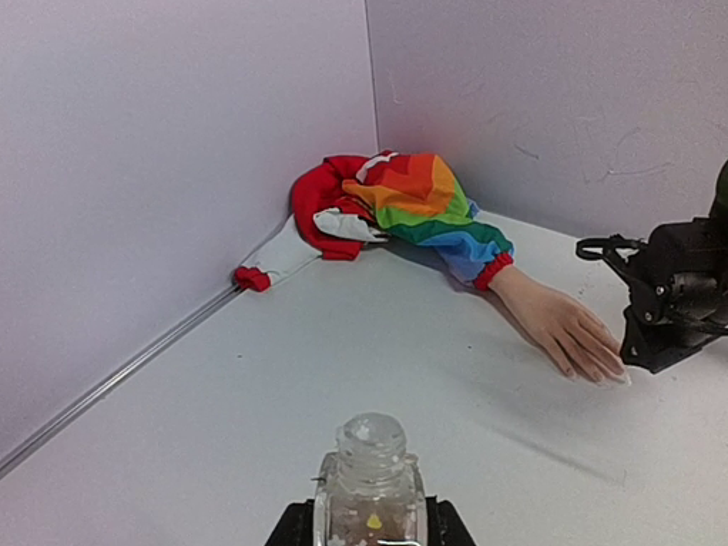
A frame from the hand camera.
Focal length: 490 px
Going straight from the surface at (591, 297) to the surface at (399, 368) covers 283 mm.
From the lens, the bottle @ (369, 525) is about 81 mm away.
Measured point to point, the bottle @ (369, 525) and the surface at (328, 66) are 783 mm apart.
